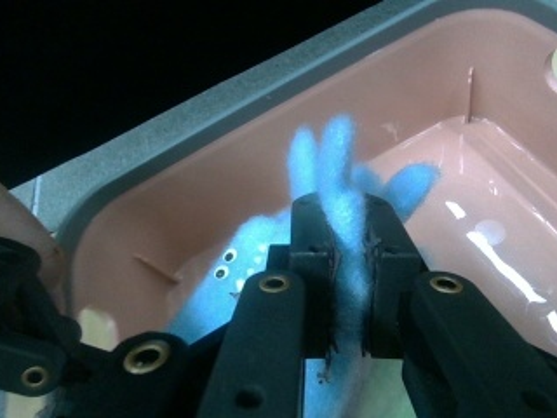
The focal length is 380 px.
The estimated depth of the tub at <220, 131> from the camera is 8.1in.
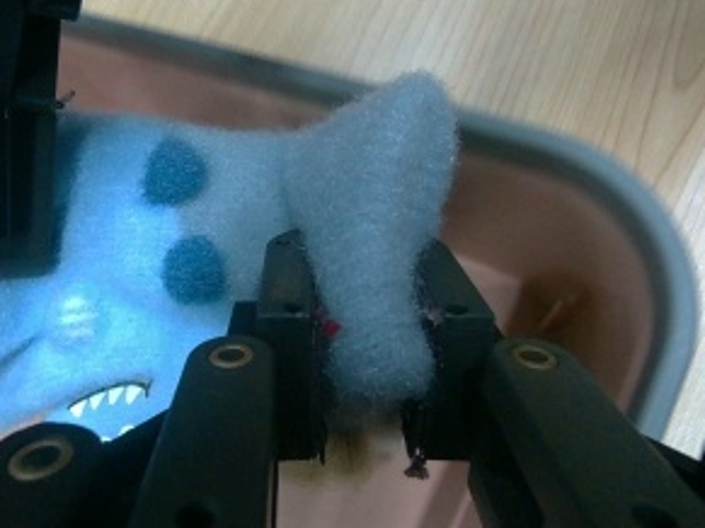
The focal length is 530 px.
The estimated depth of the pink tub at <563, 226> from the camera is 5.1in.
